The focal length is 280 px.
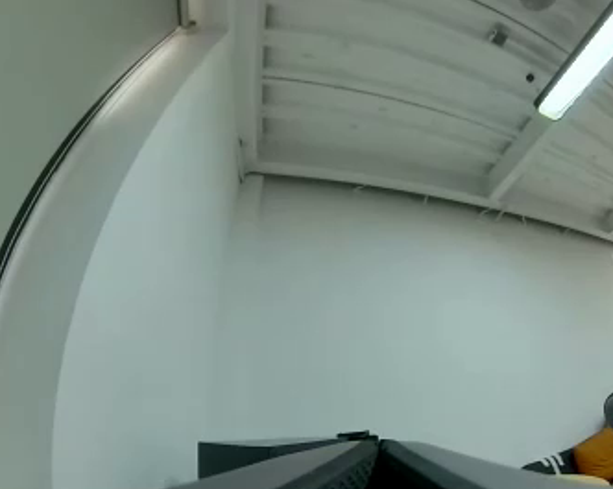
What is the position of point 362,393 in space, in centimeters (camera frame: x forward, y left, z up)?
(142.8, -29.9, -85.9)

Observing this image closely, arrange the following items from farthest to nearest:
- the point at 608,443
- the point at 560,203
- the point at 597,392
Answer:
the point at 560,203
the point at 597,392
the point at 608,443

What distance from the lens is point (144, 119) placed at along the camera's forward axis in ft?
2.71

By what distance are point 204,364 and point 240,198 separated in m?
1.22

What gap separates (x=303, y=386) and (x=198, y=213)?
1.06 metres

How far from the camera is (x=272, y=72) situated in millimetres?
1775

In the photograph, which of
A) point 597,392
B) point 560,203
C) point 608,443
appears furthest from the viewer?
point 560,203

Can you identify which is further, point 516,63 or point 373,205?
point 373,205

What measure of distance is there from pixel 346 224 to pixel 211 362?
4.330ft

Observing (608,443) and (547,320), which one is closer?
(608,443)

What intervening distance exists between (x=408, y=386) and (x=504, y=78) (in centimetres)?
216.2

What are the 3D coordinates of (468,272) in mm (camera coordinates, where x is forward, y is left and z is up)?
(1917, -1241, -178)

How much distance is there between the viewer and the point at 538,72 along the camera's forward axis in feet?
4.59

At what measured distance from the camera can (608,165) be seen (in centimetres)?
172.8

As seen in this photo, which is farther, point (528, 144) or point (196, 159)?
point (528, 144)

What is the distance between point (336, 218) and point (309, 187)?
377 mm

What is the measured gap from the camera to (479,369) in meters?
1.48

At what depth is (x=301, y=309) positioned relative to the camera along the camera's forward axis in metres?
1.73

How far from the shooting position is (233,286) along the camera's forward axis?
174.5 centimetres

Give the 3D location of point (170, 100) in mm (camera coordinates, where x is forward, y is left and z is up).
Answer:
(887, 446, 470)

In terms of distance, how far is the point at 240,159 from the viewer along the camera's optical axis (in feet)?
6.82

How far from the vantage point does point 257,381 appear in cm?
147.5

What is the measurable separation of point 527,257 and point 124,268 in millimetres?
2790
